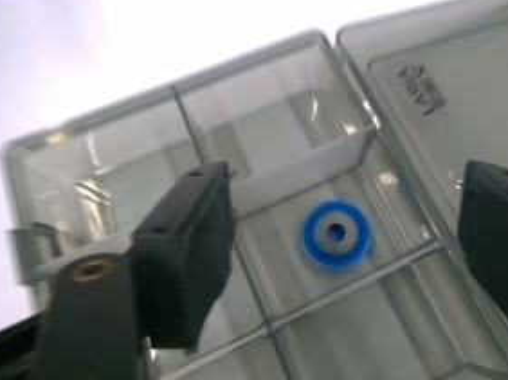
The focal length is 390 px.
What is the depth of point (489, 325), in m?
0.16
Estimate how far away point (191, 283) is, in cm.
7.0
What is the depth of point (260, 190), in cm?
15.1
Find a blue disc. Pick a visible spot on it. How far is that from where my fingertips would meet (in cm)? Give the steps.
Where the fingertips would meet: at (341, 193), depth: about 11.2 cm
Blue disc: at (335, 227), depth: about 16.9 cm
Ahead = object depth - fingertip depth = 16.9 - 11.2 = 5.7 cm
Right of the fingertips: about 0.2 cm
Down from the fingertips: about 1.9 cm
Total distance = sqrt(ahead^2 + right^2 + down^2) = sqrt(5.7^2 + 0.2^2 + 1.9^2) = 6.0 cm
